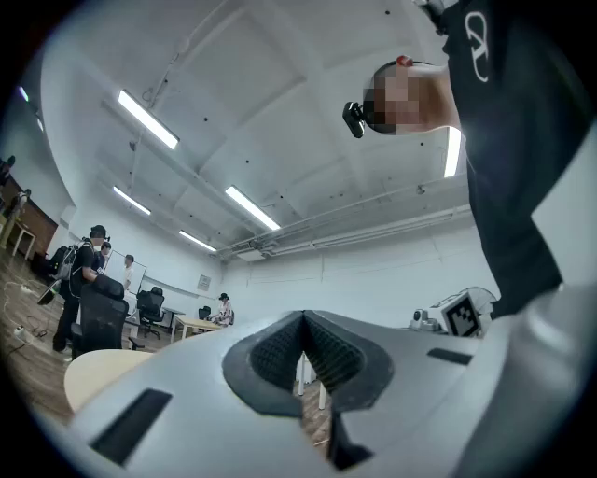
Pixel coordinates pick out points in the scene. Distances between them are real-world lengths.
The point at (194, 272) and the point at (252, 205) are 4.22 meters apart.
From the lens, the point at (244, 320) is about 3.81 meters away.
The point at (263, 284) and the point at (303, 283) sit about 1.39 meters from each other.
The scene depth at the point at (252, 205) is 2.34 meters.
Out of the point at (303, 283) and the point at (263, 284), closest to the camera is the point at (303, 283).
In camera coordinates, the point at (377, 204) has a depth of 2.90 meters.
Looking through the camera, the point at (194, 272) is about 4.50 meters away.
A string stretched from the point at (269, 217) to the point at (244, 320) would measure 3.32 meters.
